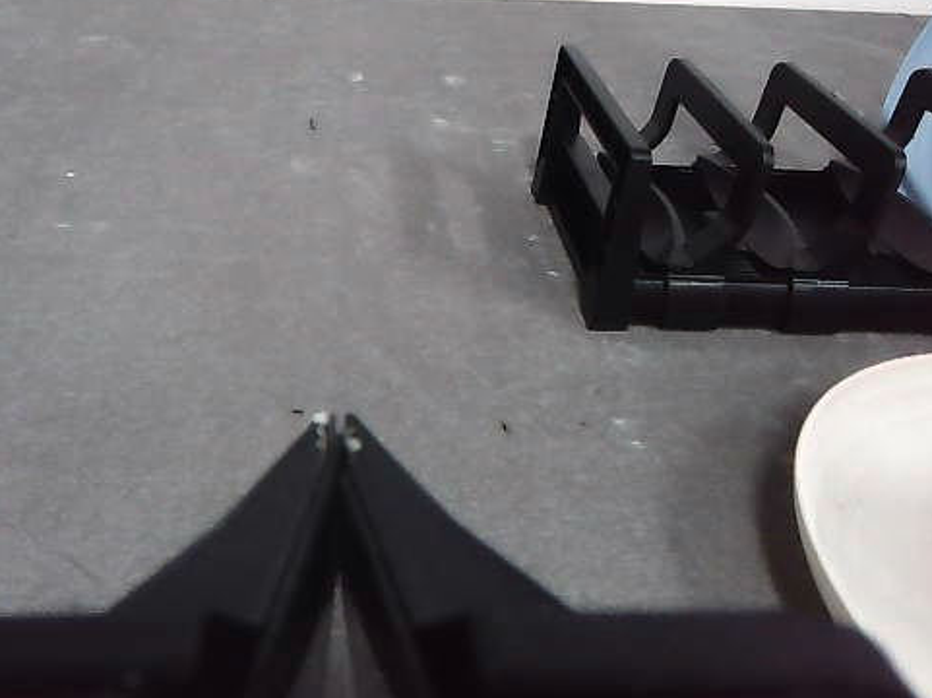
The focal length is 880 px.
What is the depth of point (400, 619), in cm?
7.8
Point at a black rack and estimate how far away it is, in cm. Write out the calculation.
Pixel: (719, 241)
Opposite edges: (533, 187), (901, 194)
Span in the image = sqrt((901 - 533)^2 + (194 - 187)^2) = 368 px
Real span ≈ 15.9 cm
Distance from the camera = focal length * real span / span in the image = 880 * 15.9 / 368 = 38.0 cm
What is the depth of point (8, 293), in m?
0.36
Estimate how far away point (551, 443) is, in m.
0.30
